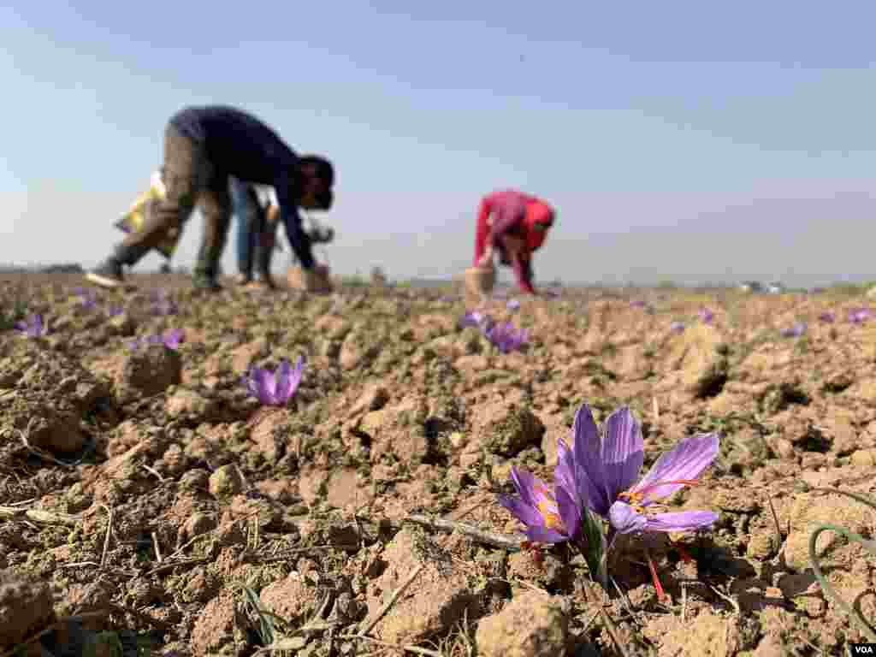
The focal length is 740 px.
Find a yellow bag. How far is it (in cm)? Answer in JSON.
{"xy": [143, 215], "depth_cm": 418.0}
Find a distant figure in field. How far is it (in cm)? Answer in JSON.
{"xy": [207, 187], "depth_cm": 389.4}
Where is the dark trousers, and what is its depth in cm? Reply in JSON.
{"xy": [183, 202], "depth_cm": 378.0}
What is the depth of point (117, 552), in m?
1.49
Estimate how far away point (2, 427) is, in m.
1.71
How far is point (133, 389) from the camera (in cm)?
194.1
